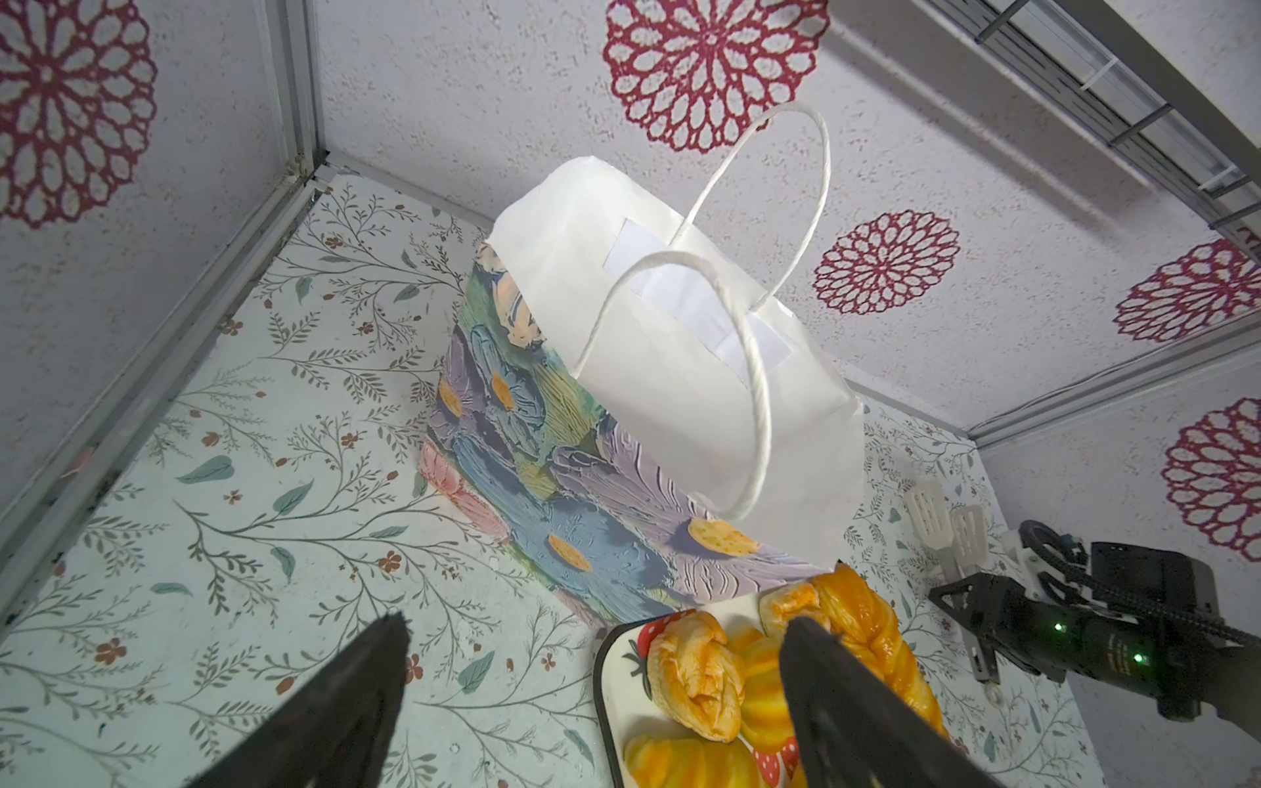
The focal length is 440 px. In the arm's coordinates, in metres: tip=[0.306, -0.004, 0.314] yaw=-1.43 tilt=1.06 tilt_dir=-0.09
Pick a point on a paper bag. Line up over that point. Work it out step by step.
Paper bag: pixel (567, 519)
Going straight down, the gripper lands at: (432, 674)
Error right in the image ≈ 0.048 m
Error up in the image ≈ 0.072 m
Image right, in the arm's axes = (cos(yaw), sin(yaw)) = (cos(-1.43), sin(-1.43)) = (0.140, -0.990)
Image up, in the arm's axes = (-sin(yaw), cos(yaw)) = (0.990, 0.140)
Move = error right × image right + error up × image up = 0.048 × (0.140, -0.990) + 0.072 × (0.990, 0.140) = (0.078, -0.037) m
New position = tip + move = (0.306, -0.004) + (0.078, -0.037) = (0.384, -0.041) m
Length of the move = √(0.078² + (-0.037)²) = 0.086 m
Lined up already (within 0.02 m)? 0.086 ≥ 0.02, so no
